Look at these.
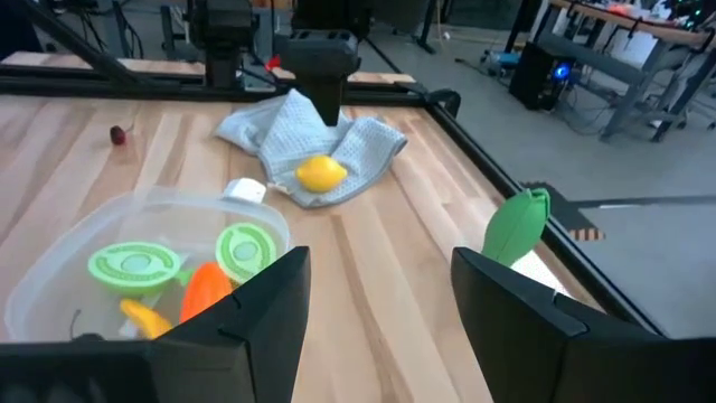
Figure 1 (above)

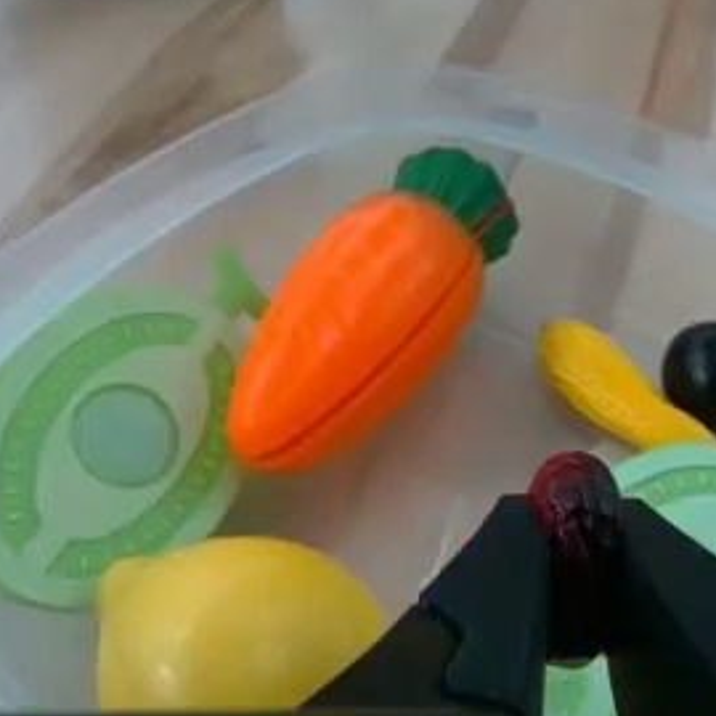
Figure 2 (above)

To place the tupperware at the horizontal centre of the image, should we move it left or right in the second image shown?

left

